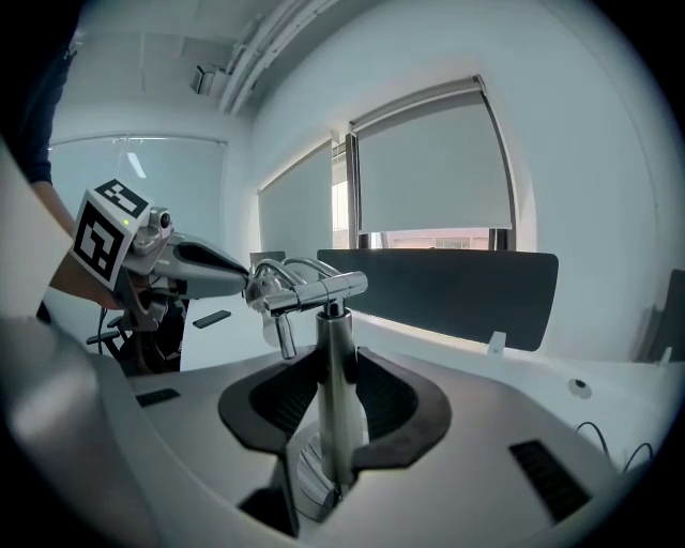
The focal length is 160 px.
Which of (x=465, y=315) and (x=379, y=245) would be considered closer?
(x=465, y=315)

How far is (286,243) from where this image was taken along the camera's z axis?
1349 millimetres

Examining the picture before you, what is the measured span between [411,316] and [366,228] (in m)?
0.551

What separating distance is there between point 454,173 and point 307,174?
3.037 feet

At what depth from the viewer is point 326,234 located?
0.985 metres

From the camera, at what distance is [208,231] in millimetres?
1446

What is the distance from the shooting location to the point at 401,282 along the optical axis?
47.0 centimetres

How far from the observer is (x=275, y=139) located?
1115mm

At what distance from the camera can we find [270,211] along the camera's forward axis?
5.001 ft

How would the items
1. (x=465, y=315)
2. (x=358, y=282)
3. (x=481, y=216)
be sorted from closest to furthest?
(x=358, y=282) → (x=465, y=315) → (x=481, y=216)

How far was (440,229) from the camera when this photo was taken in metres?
0.620

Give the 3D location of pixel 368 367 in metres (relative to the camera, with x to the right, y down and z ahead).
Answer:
(0.016, 0.058, 0.088)

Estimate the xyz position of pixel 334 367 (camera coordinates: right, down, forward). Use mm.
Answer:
(-4, 62, 94)

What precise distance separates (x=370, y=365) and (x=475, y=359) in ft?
1.367

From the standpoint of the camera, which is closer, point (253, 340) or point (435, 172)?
point (253, 340)

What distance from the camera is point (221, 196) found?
147.4 centimetres

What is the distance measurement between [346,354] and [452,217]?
710mm

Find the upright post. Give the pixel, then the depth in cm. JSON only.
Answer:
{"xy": [336, 354], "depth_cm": 9.4}
